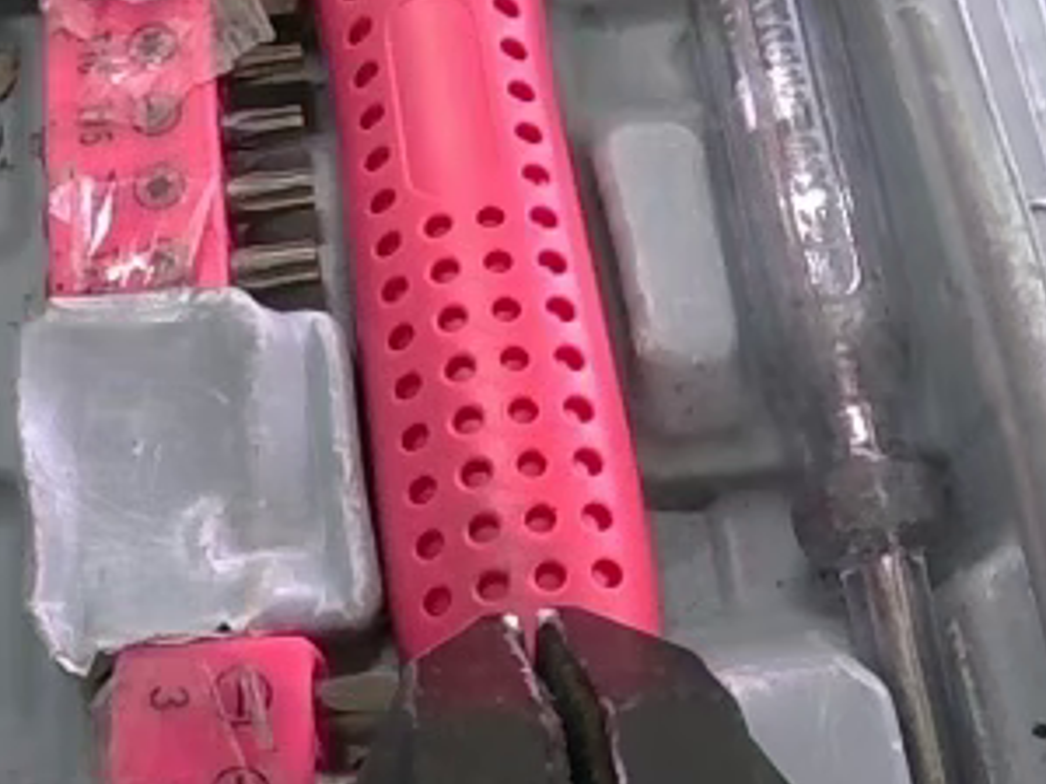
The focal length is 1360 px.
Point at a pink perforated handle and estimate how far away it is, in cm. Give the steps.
Pixel: (484, 320)
Edge pixels: (352, 247), (580, 212)
Size in pixels = sqrt((580 - 352)^2 + (247 - 212)^2) = 231 px
Actual size ≈ 1.9 cm
Depth = focal length * actual size / size in pixels = 1360 * 1.9 / 231 = 11.2 cm
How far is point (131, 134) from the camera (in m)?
0.115
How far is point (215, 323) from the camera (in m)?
0.109
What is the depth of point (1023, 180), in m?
0.103
